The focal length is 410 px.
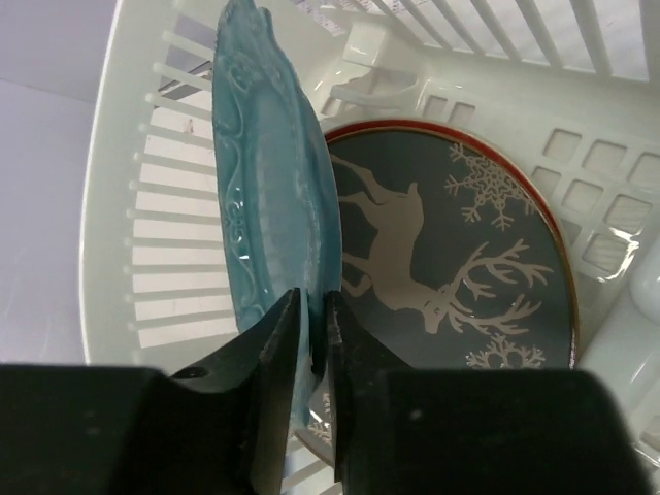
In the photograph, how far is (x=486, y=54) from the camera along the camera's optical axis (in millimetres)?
221

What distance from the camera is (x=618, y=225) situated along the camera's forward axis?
0.651 ft

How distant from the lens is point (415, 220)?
0.783 ft

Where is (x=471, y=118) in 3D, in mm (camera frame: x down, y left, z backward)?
(-85, -88, -251)

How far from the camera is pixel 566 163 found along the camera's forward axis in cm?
21.5

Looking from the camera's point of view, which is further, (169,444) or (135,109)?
(135,109)

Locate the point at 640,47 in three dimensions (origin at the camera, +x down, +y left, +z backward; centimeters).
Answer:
(-8.0, -12.1, -15.6)

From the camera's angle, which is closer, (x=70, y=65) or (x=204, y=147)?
(x=204, y=147)

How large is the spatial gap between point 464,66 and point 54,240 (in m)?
0.719

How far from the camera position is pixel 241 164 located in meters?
0.226

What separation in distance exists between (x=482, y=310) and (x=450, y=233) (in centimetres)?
4.6

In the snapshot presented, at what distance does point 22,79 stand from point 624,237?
794 millimetres

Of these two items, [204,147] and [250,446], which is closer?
[250,446]

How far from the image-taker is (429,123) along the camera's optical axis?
227 millimetres

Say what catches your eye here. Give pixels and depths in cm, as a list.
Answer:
- bin (145, 206): 31.8 cm
- grey reindeer plate (454, 279): 23.1 cm
- teal scalloped plate (273, 206): 20.8 cm

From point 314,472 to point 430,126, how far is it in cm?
23.2

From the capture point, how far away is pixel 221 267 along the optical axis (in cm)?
36.3

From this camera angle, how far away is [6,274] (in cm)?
64.7
